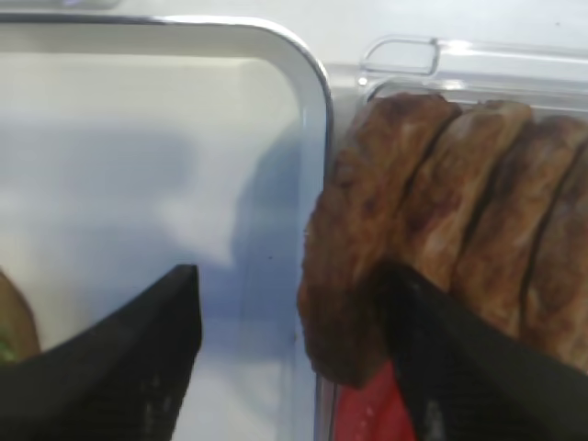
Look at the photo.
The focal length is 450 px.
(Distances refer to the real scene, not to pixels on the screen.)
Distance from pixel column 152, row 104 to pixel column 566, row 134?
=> roughly 0.140 m
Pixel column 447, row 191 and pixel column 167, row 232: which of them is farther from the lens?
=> pixel column 167, row 232
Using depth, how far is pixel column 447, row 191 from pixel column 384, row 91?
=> roughly 0.063 m
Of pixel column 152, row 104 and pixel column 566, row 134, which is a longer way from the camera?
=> pixel column 152, row 104
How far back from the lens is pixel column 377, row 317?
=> roughly 0.122 m
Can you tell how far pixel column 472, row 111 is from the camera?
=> roughly 0.133 m
